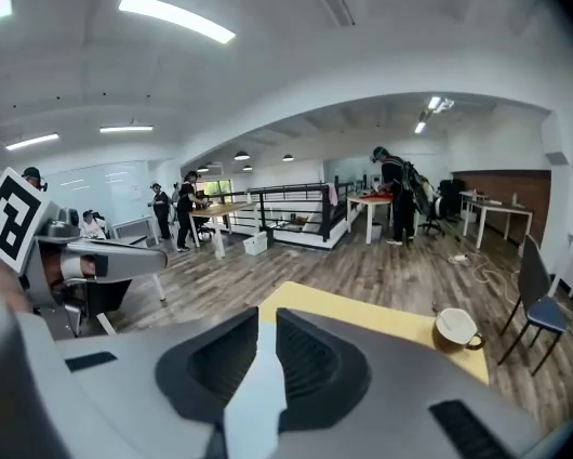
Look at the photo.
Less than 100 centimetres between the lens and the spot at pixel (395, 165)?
Nope.
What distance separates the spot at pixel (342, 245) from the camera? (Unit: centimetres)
277.4 centimetres, roughly.
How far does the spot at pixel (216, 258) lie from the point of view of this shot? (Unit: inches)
The camera is 101.9 inches from the spot at pixel (216, 258).
